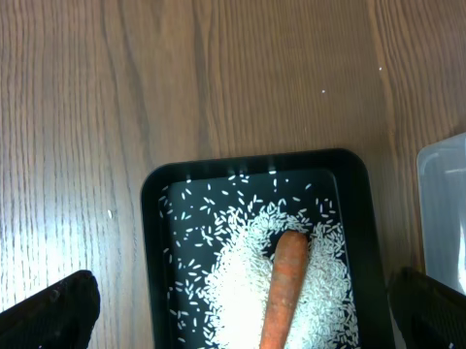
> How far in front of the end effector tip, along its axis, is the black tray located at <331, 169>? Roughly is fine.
about 20 cm
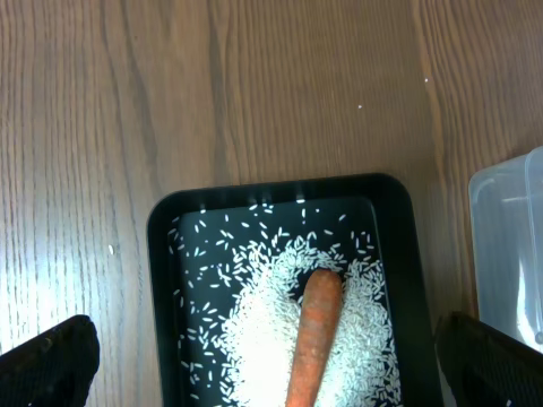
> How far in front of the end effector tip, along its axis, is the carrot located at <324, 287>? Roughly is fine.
about 14 cm
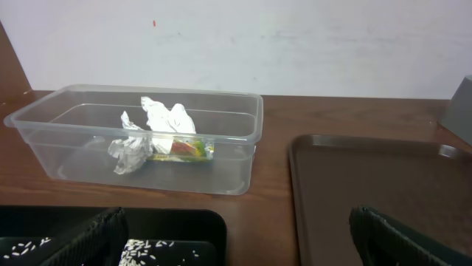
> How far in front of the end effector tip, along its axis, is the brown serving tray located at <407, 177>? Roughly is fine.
about 22 cm
